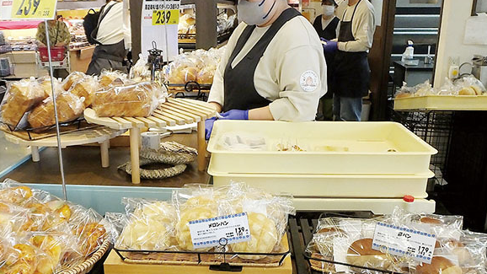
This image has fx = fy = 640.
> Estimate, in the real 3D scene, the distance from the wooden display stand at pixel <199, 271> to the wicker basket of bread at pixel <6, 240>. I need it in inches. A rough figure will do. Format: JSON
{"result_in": 16}
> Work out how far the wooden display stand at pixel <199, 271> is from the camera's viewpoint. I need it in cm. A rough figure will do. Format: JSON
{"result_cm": 128}
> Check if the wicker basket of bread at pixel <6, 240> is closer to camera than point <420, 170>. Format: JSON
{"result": true}
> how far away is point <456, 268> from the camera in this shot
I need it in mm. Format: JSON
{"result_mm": 1255}
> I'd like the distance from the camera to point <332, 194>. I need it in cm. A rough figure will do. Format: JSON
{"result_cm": 159}
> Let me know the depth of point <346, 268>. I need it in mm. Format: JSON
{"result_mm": 1304}
